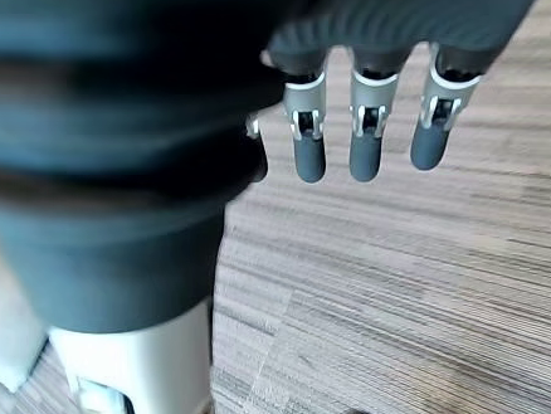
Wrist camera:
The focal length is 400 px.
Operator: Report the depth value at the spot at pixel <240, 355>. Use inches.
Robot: Maybe 28.7 inches.
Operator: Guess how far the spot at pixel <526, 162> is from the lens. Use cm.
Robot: Depth: 63.9 centimetres.
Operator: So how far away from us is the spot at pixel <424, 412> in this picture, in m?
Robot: 0.537 metres.
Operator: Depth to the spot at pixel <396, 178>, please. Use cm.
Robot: I'd say 73.8 centimetres.
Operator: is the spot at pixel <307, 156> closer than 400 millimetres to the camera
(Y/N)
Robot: Y
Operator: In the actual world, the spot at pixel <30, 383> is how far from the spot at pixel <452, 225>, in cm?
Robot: They're about 108.1 centimetres apart.
